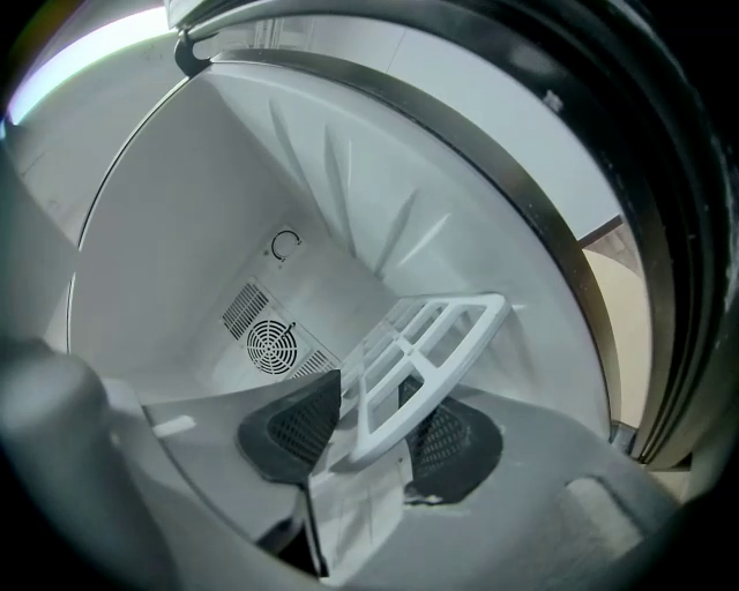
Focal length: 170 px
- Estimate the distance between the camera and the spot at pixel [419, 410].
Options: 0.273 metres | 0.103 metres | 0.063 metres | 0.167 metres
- 0.063 metres
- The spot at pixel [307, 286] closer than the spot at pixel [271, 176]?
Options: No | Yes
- No
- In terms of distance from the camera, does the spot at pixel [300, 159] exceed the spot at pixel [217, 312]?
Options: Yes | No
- No
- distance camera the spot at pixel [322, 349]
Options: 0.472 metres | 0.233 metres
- 0.233 metres
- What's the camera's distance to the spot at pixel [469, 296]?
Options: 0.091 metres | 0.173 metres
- 0.091 metres
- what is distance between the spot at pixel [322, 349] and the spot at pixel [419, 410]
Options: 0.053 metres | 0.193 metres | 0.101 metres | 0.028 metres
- 0.193 metres
